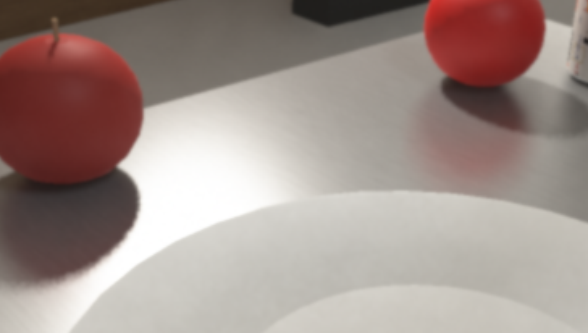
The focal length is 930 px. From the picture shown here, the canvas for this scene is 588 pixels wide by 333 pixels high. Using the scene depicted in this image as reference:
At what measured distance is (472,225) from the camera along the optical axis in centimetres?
40.9

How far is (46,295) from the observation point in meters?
0.383

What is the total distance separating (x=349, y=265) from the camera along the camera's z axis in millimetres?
391

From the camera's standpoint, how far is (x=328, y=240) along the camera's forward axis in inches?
15.78

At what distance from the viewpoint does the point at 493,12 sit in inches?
21.97

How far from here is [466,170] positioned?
0.492 meters
